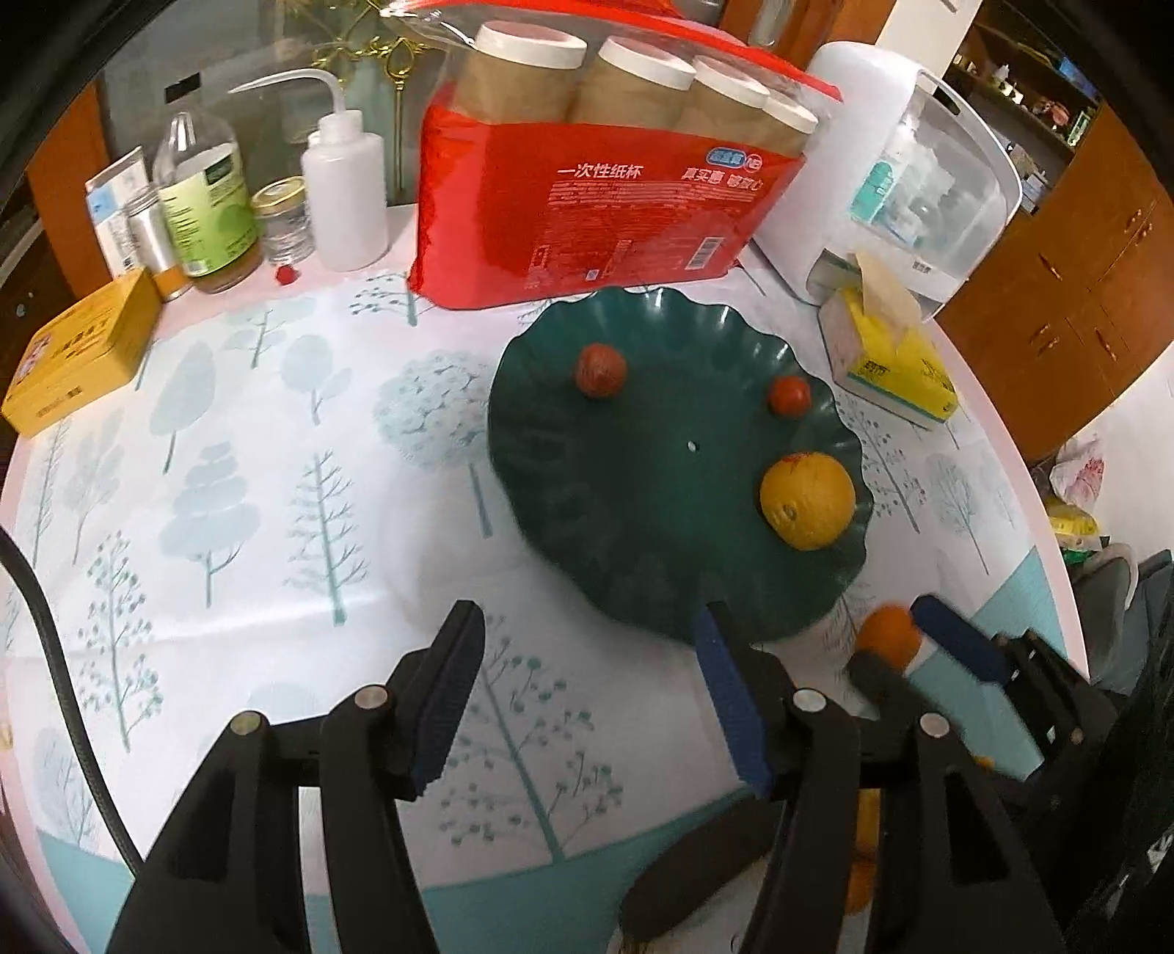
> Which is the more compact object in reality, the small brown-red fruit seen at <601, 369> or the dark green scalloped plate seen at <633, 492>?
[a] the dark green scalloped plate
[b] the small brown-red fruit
b
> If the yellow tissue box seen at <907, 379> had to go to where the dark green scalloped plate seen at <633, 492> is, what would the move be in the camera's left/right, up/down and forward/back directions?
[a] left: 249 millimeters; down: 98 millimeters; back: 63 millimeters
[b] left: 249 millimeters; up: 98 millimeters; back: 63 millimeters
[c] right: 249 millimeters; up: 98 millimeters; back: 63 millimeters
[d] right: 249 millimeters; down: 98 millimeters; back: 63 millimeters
a
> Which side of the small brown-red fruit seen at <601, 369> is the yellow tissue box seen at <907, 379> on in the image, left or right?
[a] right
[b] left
a
